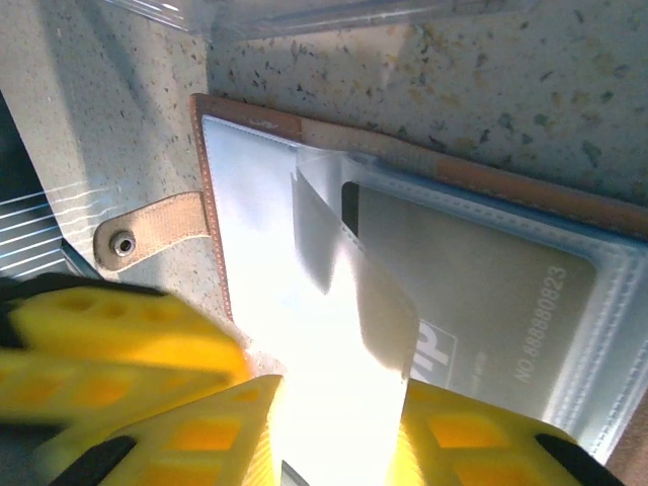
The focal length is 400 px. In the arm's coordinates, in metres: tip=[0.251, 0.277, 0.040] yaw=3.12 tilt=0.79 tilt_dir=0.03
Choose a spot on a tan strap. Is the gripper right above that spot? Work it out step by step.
Tan strap: at (167, 224)
Spot straight below the gripper: (395, 342)
Error right in the picture: about -0.103 m
Error up in the picture: about 0.008 m
Picture right, in the arm's axes = (cos(yaw), sin(yaw)) = (cos(3.12), sin(3.12)) = (-1.000, 0.022)
Picture up, in the arm's axes = (-sin(yaw), cos(yaw)) = (-0.022, -1.000)
Move = error right * picture right + error up * picture up = -0.103 * (-1.000, 0.022) + 0.008 * (-0.022, -1.000) = (0.103, -0.010) m
New position = tip + move = (0.251, 0.277) + (0.103, -0.010) = (0.354, 0.267) m
Length of the move = sqrt(0.103^2 + (-0.010)^2) = 0.103 m
Lined up (within 0.02 m)? 0.103 >= 0.02, so no
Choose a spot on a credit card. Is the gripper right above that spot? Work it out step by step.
Credit card: at (476, 294)
Spot straight below the gripper: (395, 342)
Error right in the picture: about 0.018 m
Error up in the picture: about 0.025 m
Picture right, in the arm's axes = (cos(yaw), sin(yaw)) = (cos(3.12), sin(3.12)) = (-1.000, 0.022)
Picture up, in the arm's axes = (-sin(yaw), cos(yaw)) = (-0.022, -1.000)
Move = error right * picture right + error up * picture up = 0.018 * (-1.000, 0.022) + 0.025 * (-0.022, -1.000) = (-0.019, -0.025) m
New position = tip + move = (0.251, 0.277) + (-0.019, -0.025) = (0.232, 0.252) m
Length of the move = sqrt((-0.019)^2 + (-0.025)^2) = 0.031 m
Lined up (within 0.02 m)? 0.031 >= 0.02, so no
